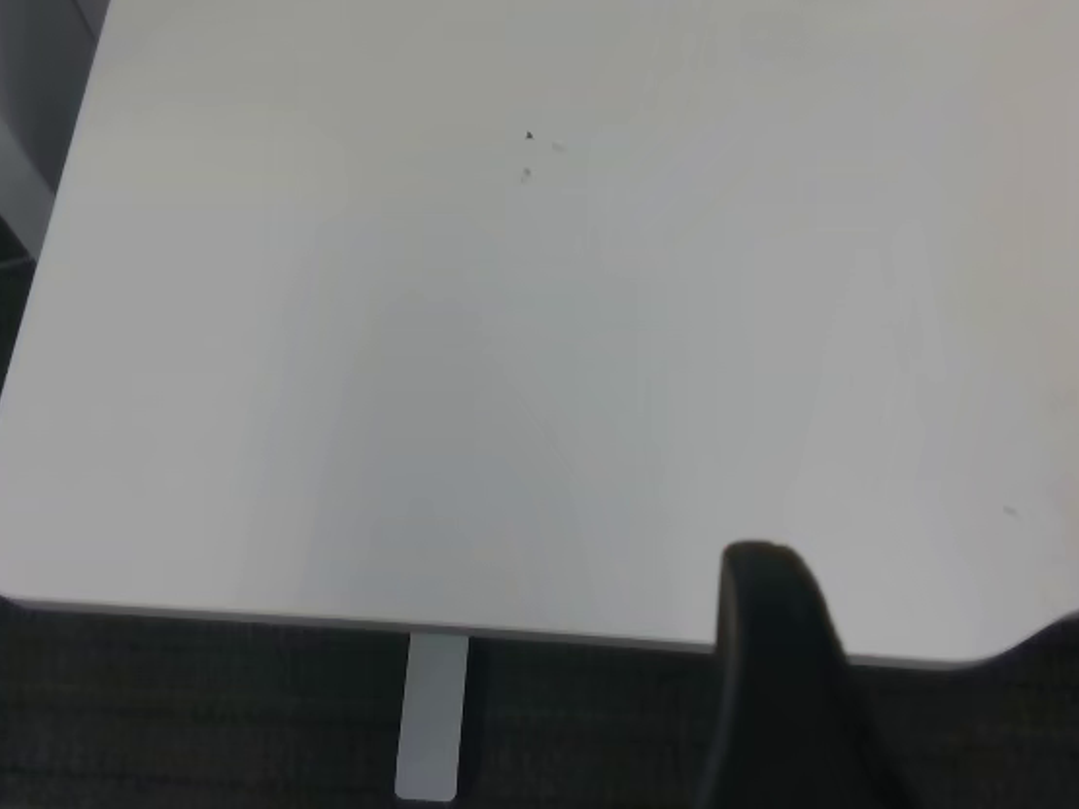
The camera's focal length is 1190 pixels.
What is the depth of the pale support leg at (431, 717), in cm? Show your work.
True size ≈ 6.5 cm
Edges: (402, 715), (460, 720)
Apparent size = √((460 − 402)² + (720 − 715)²) = 58 px
Distance from the camera = focal length × true size / apparent size = 1190 × 6.5 / 58 = 133.4 cm
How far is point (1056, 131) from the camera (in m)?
0.567
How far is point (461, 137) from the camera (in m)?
0.577
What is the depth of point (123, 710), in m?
1.345
